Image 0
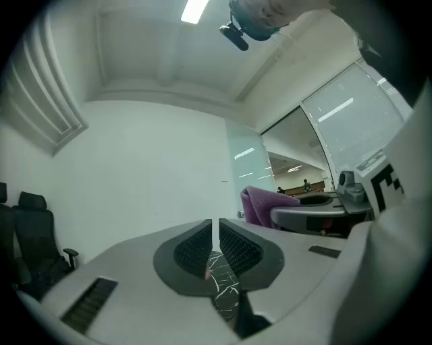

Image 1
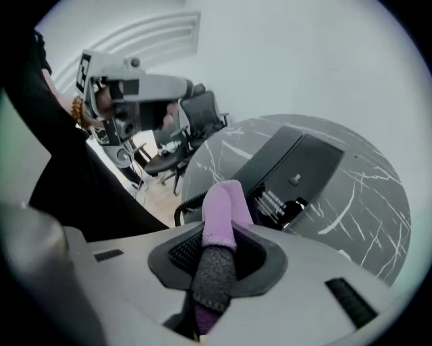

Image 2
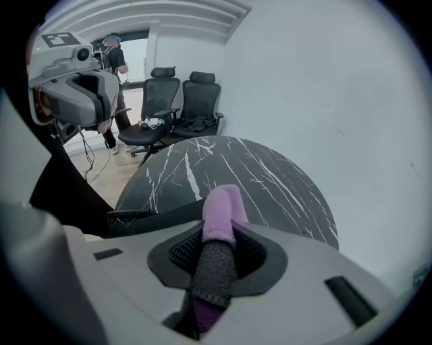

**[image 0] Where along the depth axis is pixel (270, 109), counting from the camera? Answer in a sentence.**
Pixel (270, 109) sits about 5.5 ft away.

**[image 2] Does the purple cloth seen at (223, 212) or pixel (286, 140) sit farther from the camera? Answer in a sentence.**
That would be pixel (286, 140).

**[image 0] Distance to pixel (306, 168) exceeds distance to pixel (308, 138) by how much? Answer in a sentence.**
It's 2.4 ft deeper.

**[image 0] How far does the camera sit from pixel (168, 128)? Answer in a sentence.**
The camera is 3.7 ft from pixel (168, 128).

